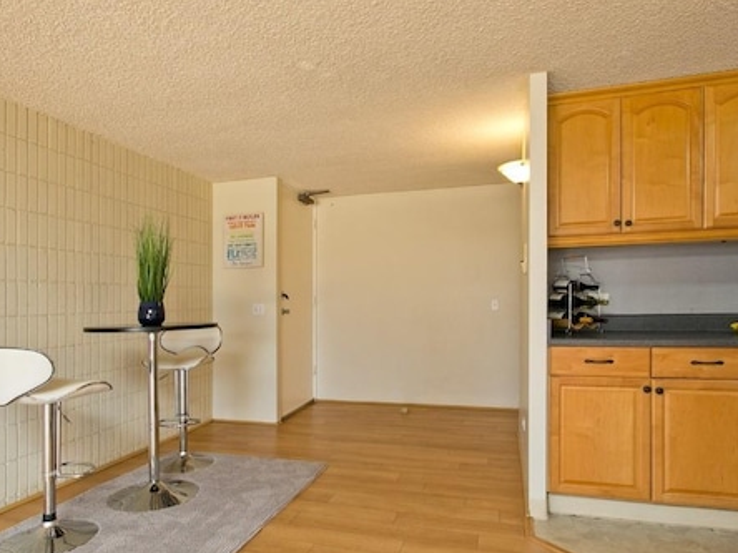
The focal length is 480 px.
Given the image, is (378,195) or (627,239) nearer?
(627,239)

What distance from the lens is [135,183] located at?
3.64 m

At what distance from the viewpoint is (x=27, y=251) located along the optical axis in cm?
273

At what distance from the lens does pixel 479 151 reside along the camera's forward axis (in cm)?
391

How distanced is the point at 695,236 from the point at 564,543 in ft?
5.78

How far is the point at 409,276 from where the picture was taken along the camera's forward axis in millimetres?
5222

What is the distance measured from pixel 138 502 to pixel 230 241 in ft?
8.63

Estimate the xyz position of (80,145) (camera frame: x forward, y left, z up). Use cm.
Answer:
(315, 195, 88)

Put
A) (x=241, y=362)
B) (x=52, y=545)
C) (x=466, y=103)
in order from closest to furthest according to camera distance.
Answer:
(x=52, y=545), (x=466, y=103), (x=241, y=362)

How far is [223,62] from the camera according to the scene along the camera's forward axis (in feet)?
7.72

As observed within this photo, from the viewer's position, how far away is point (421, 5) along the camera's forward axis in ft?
6.45

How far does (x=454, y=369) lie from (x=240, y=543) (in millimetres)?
3294

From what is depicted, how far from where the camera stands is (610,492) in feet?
8.22

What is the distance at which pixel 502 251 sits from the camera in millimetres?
4959

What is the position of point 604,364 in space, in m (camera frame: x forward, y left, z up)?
(2.55, -1.22, -0.47)

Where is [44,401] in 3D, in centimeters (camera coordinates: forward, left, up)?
(204, 147, -56)

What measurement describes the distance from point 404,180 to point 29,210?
318cm

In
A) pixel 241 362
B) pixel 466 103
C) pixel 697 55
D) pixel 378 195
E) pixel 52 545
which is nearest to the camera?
pixel 52 545

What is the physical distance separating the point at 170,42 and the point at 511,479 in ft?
10.1

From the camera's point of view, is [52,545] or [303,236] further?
[303,236]

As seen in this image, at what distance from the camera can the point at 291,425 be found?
14.2ft

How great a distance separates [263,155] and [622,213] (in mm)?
2597

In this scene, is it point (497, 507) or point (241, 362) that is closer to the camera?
point (497, 507)
